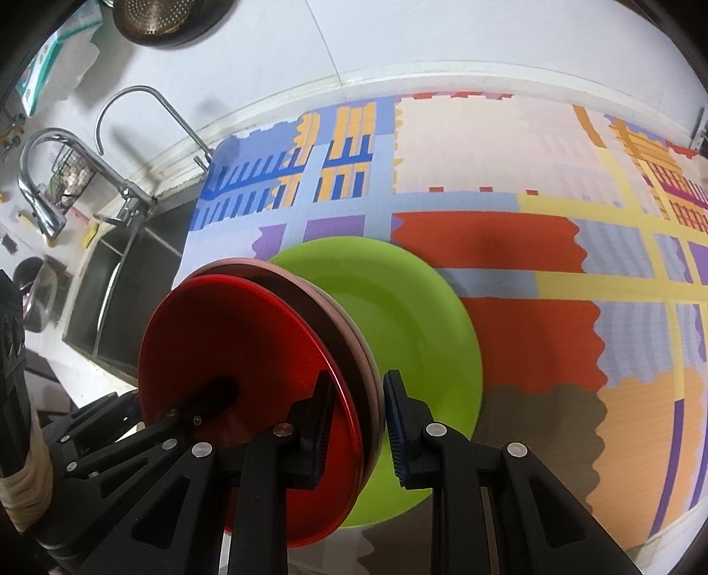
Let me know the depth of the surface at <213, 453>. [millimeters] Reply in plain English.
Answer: It's about 62 millimetres away.
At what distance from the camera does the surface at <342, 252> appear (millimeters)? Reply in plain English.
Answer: Looks like 212 millimetres.
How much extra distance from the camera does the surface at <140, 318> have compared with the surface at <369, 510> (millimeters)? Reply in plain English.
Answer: The surface at <140, 318> is farther by 196 millimetres.
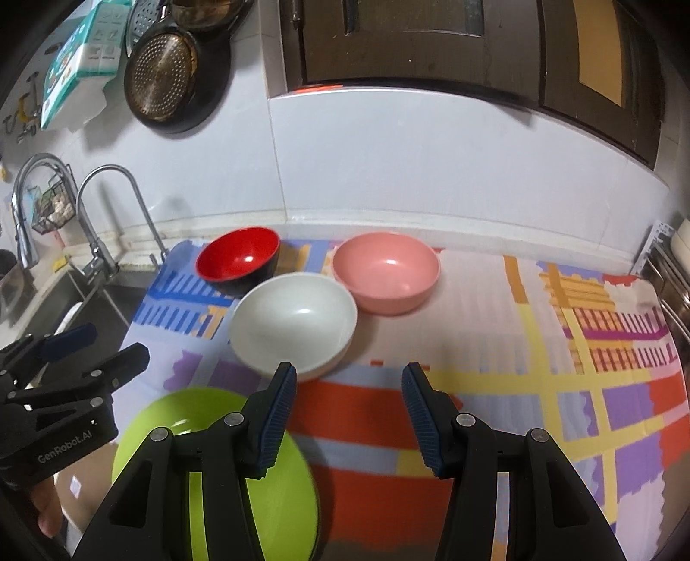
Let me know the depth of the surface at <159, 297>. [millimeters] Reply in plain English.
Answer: It's about 367 millimetres away.
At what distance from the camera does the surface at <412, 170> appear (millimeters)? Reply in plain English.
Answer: Looks like 336 millimetres.
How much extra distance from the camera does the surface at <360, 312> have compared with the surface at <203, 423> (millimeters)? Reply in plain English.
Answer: The surface at <360, 312> is farther by 114 millimetres.
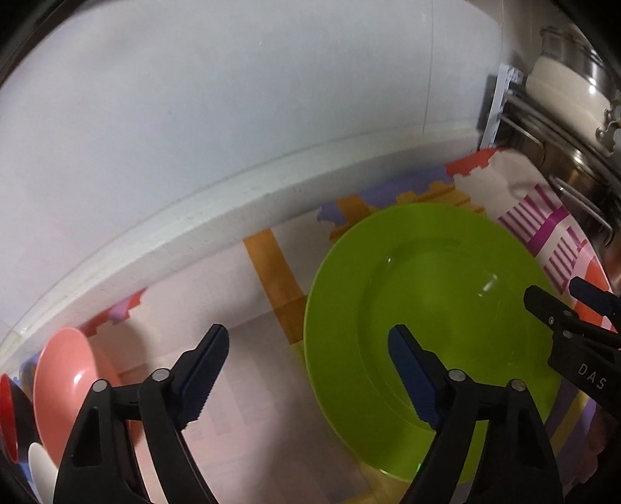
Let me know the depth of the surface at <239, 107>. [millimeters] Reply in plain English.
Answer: It's about 137 millimetres away.
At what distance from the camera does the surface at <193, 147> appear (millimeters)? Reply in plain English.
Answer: Looks like 143 millimetres.
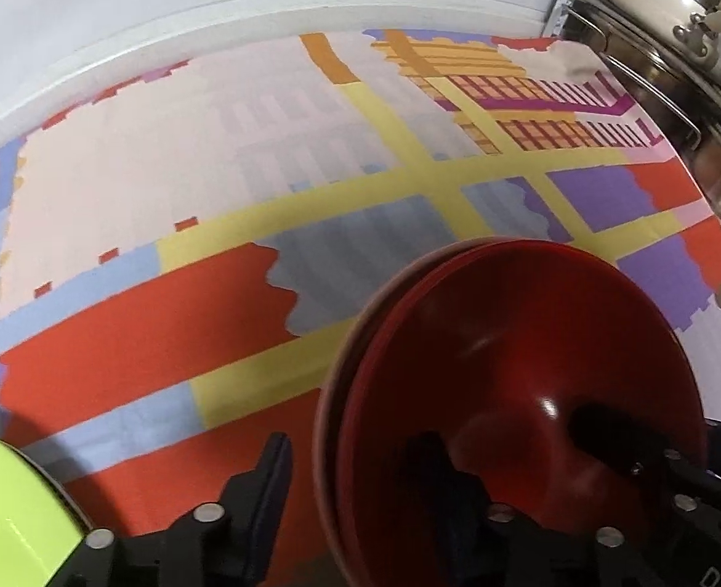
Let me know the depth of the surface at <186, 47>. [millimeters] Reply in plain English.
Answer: It's about 267 millimetres away.
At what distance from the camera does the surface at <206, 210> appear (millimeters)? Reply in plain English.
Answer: Looks like 201 millimetres.
